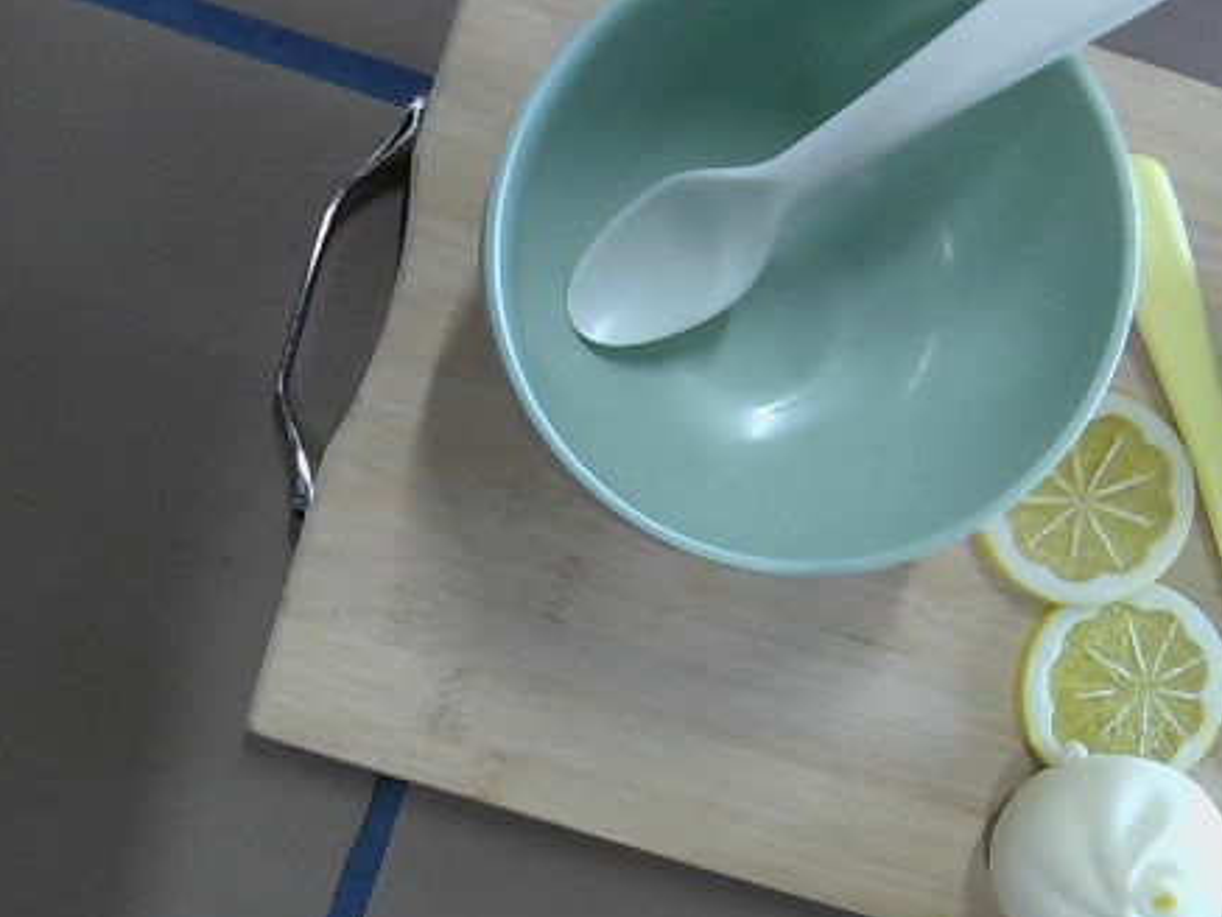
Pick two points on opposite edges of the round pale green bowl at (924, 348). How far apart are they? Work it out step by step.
Real span ≈ 13.5 cm
Opposite edges: (585, 26), (1036, 477)
Apparent span = √((1036 - 585)² + (477 - 26)²) = 638 px
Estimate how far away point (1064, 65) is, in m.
0.270
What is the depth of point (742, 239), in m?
0.301
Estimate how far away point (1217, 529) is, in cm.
35.3
